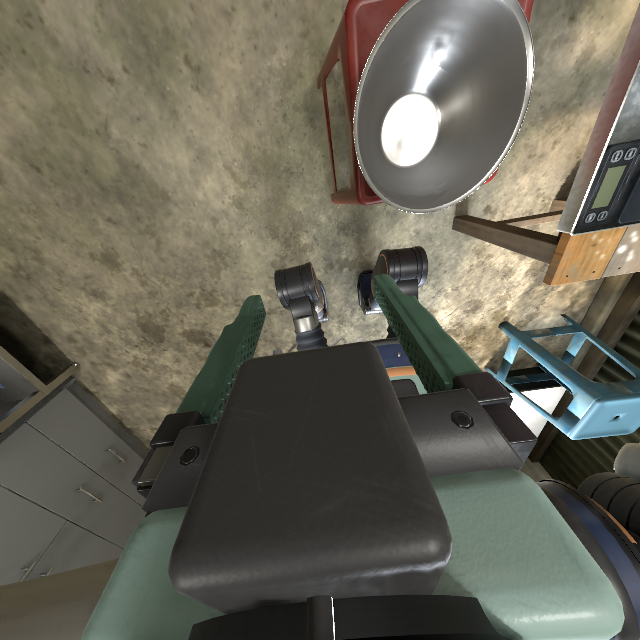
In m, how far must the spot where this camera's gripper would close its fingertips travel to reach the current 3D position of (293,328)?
1.009

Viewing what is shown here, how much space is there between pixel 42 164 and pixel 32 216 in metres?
0.209

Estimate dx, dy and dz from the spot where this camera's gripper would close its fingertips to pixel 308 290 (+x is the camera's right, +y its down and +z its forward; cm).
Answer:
(-2.9, -6.0, 43.8)

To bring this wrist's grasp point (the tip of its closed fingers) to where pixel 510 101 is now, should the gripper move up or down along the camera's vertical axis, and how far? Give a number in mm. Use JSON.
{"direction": "up", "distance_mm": 320}

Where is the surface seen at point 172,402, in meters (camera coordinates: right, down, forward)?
(-0.909, 0.508, 1.416)

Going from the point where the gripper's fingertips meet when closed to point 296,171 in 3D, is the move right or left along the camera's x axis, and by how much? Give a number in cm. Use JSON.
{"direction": "left", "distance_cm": 8.2}

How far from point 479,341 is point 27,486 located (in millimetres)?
2259

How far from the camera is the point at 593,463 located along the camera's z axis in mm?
1336

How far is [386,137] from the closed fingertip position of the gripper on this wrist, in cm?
46.0

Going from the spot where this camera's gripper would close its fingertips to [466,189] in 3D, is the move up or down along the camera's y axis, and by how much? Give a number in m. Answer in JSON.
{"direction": "up", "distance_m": 0.211}

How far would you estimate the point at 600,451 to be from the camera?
4.268 ft

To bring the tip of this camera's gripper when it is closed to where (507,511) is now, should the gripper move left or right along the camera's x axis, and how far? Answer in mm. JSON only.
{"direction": "right", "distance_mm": 33}

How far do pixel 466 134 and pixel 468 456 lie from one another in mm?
578

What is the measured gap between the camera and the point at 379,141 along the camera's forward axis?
450 mm

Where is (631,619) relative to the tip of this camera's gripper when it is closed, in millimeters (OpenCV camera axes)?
(246, 253, 13)

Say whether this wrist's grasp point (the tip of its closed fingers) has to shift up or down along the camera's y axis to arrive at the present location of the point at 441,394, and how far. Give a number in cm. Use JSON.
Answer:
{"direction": "down", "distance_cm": 3.8}

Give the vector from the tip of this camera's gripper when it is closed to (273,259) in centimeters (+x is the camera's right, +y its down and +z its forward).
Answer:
(-19.6, -23.9, 80.9)

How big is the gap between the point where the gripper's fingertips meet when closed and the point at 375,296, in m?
0.041

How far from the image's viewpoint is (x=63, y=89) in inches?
26.91

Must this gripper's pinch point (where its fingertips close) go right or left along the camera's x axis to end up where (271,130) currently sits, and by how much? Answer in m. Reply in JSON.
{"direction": "left", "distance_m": 0.158}
